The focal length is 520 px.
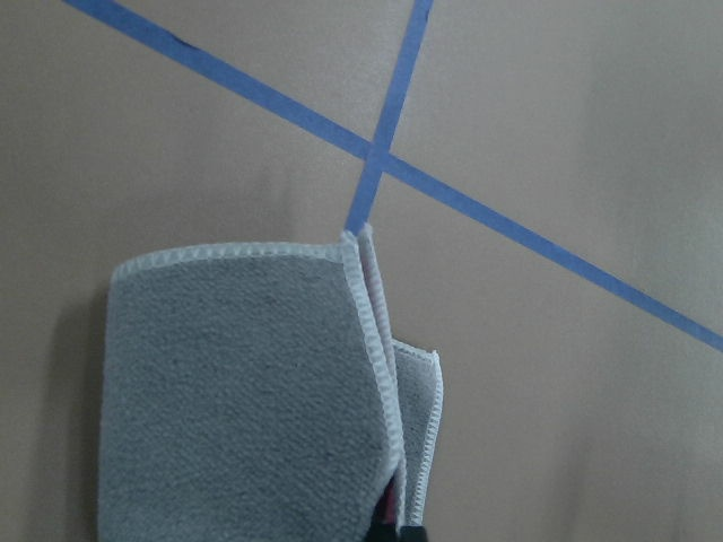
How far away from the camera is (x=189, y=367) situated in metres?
0.175

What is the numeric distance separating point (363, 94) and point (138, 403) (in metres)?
0.170

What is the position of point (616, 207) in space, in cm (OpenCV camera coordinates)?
(16.2, -4.2, 33.4)

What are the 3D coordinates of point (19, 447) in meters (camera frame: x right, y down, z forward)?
(-0.118, 0.060, 0.180)

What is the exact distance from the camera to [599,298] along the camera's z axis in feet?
1.057

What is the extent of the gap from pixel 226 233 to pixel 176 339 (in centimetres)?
5.8

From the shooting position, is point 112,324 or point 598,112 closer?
point 112,324

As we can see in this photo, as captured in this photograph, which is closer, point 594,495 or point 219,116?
point 219,116

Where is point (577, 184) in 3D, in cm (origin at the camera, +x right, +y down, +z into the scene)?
(13.2, -5.4, 32.0)

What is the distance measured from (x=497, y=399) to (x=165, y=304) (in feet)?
0.593

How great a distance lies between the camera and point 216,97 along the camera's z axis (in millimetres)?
221

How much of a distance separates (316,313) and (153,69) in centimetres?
12.1

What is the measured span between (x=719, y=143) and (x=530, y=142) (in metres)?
0.194

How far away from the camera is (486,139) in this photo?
0.946 feet

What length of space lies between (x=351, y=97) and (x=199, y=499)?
184 mm

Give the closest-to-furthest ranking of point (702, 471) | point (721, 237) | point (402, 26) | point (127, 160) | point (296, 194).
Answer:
point (127, 160) < point (296, 194) < point (402, 26) < point (702, 471) < point (721, 237)

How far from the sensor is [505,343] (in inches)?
11.23

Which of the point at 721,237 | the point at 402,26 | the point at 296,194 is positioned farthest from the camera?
the point at 721,237

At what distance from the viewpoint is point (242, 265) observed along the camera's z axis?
183mm

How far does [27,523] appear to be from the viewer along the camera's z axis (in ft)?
0.587

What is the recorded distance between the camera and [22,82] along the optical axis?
18.9 centimetres

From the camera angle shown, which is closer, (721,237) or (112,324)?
(112,324)

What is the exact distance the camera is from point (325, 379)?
17.4cm
